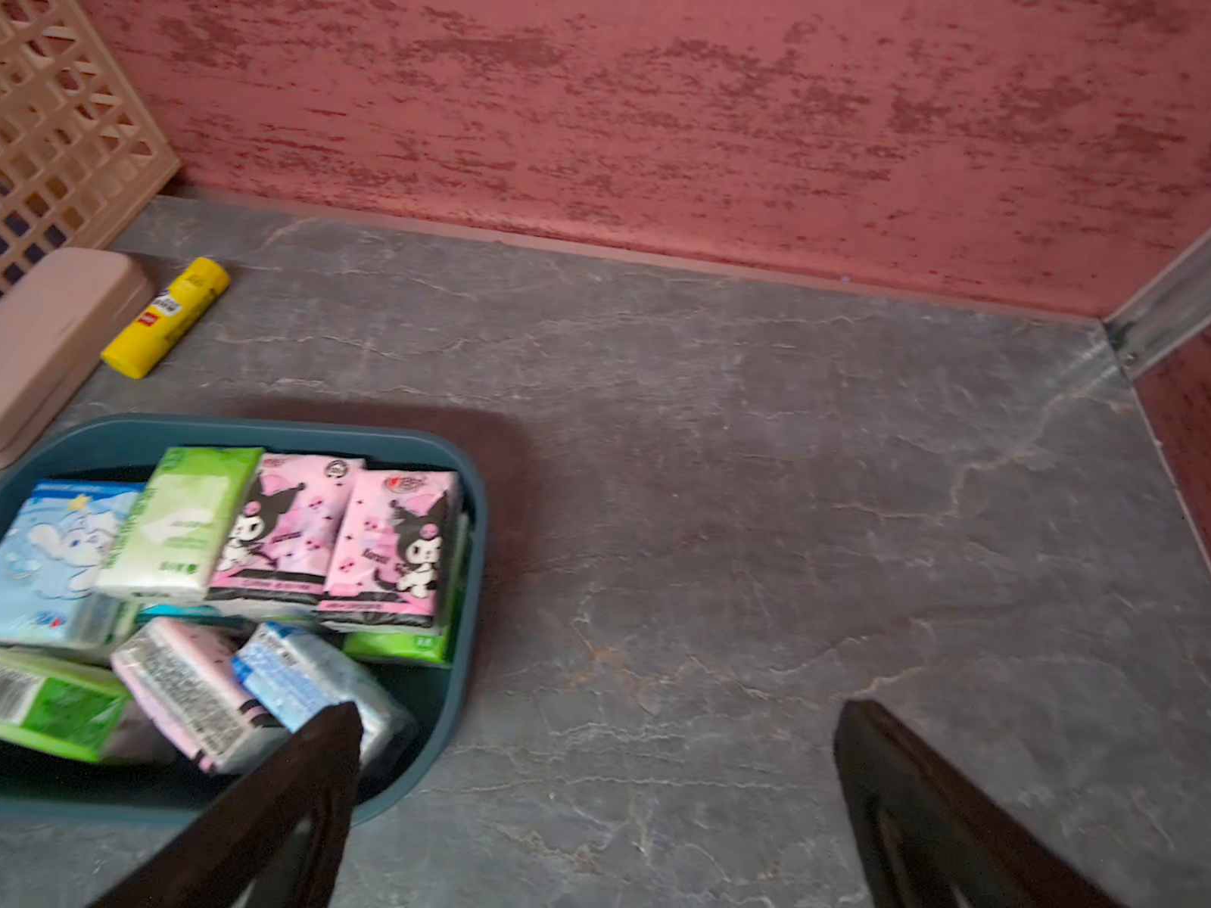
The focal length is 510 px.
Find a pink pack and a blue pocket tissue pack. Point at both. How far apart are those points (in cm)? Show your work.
Pink pack: at (385, 572), depth: about 23.9 cm
Blue pocket tissue pack: at (32, 603), depth: about 22.9 cm
Gap in the image plane: about 15.5 cm
Depth gap = 23.9 - 22.9 = 1.0 cm
Distance = sqrt(gap in the image plane^2 + depth gap^2) = sqrt(15.5^2 + 1.0^2) = 15.5 cm
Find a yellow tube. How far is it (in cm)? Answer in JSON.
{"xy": [138, 348], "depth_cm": 35.2}
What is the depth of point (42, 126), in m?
0.373
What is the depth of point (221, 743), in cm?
20.8
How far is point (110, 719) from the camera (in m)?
0.213
